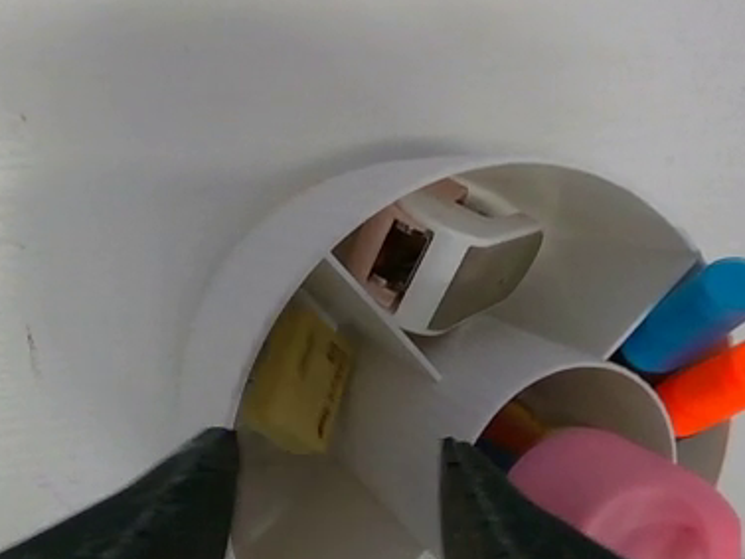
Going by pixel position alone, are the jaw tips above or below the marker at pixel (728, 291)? below
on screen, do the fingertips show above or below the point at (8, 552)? above
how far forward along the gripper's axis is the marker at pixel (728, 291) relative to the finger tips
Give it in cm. 5.3 centimetres
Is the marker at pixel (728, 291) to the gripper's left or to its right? right
